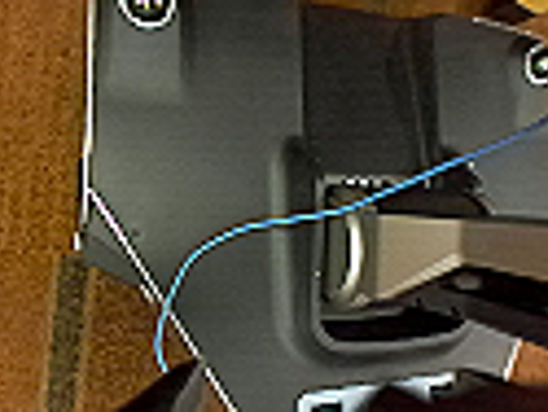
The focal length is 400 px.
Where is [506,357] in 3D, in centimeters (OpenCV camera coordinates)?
(30.4, 19.8, 53.3)

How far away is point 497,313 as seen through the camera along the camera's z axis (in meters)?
0.263

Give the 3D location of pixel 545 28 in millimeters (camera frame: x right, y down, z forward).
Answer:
(648, -425, 975)

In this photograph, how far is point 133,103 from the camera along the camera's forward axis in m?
0.396

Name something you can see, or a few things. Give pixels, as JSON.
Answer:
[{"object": "blue cable", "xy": [252, 225]}]

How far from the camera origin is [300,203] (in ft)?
1.341

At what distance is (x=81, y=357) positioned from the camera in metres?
0.654

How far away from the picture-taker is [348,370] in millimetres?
438

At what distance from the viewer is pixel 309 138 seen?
19.09 inches

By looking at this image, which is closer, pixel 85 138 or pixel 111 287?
pixel 85 138

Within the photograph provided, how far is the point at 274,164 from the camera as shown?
0.429 m

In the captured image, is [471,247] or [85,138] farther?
[85,138]

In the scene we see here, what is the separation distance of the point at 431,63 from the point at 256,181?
0.985ft

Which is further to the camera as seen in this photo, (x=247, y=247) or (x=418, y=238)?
(x=247, y=247)

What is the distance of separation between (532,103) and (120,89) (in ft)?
1.818

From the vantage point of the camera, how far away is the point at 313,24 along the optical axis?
0.519 m

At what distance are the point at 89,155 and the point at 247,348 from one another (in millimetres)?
246

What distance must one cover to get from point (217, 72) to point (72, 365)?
0.543 meters
